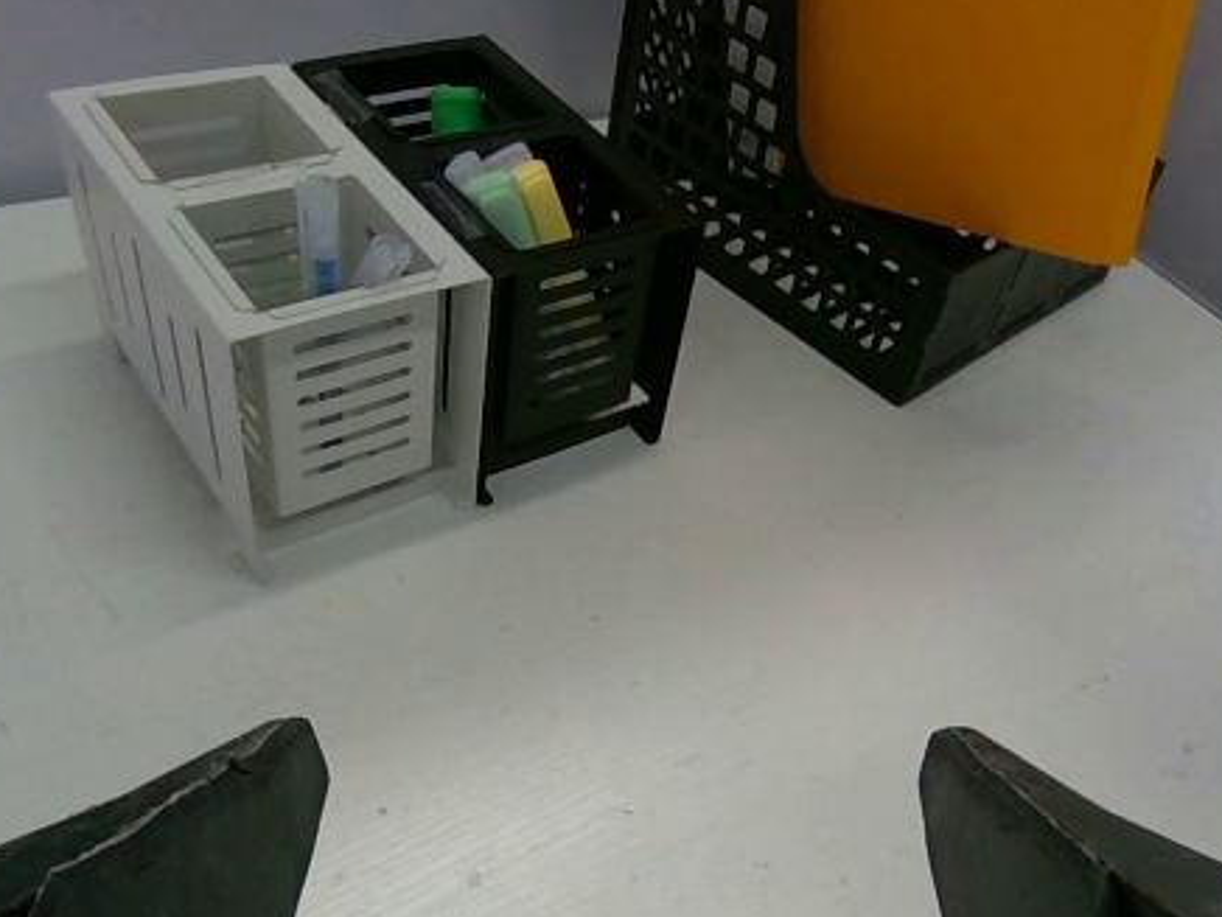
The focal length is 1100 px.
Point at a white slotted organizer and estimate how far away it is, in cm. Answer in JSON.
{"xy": [320, 410], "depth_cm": 44.2}
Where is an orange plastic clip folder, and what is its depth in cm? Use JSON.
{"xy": [987, 82], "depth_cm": 54.0}
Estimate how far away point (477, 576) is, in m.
0.503
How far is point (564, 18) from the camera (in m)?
0.747
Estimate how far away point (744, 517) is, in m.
0.557
